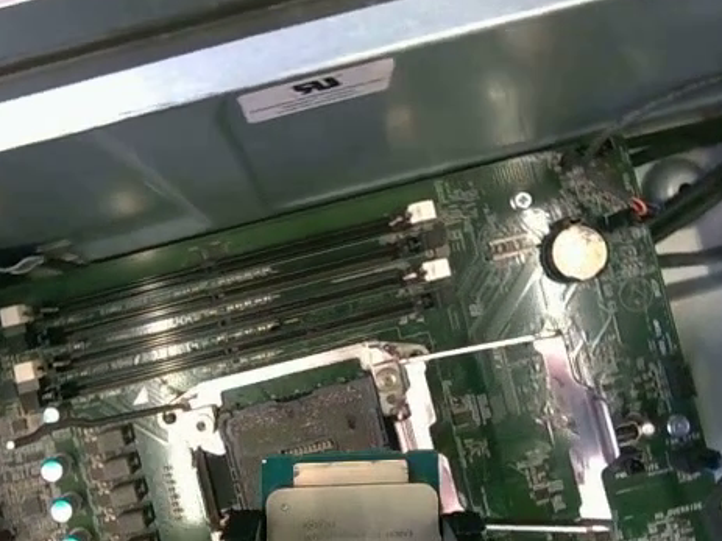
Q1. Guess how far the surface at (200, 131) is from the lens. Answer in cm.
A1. 12.3 cm

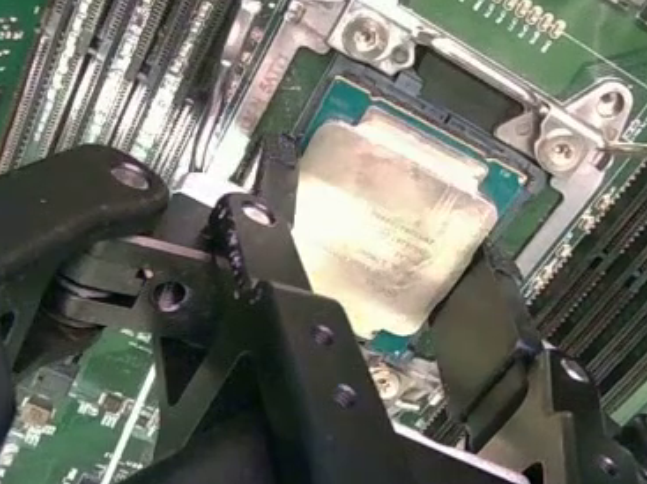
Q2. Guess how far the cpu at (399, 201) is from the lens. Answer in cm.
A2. 14.1 cm

